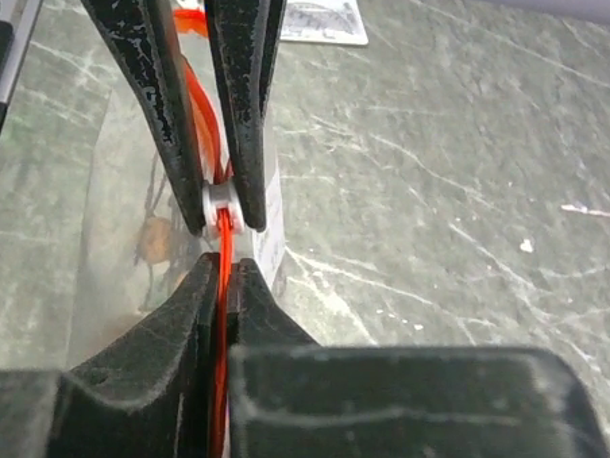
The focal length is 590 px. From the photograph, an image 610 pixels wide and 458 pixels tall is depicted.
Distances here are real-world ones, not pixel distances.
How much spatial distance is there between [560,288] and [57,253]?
15.40 inches

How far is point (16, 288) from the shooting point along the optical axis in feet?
1.215

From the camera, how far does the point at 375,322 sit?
43.3 cm

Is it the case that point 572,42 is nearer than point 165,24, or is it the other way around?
point 165,24

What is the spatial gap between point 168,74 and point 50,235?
0.308 metres

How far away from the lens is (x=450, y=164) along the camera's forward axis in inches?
20.98

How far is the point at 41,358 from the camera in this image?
35.4 cm

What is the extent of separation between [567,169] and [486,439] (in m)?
0.591

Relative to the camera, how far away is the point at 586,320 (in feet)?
1.596

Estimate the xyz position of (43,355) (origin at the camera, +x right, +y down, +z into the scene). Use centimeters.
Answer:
(-16.3, 7.9, 35.5)

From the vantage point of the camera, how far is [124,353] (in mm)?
84

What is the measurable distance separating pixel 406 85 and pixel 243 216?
0.456m

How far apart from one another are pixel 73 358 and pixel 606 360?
390 mm

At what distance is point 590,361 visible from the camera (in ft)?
1.534

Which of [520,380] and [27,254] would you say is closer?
[520,380]

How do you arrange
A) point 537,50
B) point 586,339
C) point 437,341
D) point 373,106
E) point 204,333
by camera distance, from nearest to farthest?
point 204,333, point 437,341, point 586,339, point 373,106, point 537,50

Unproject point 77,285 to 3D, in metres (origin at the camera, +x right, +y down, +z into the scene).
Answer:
(-0.148, 0.037, 0.371)

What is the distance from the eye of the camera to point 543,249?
0.512m

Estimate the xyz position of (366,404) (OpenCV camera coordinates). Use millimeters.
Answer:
(3, 10, 33)

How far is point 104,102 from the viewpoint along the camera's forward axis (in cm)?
46.3

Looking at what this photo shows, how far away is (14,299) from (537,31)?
23.98 inches

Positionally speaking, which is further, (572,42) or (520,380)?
(572,42)

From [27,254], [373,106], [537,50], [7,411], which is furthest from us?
[537,50]
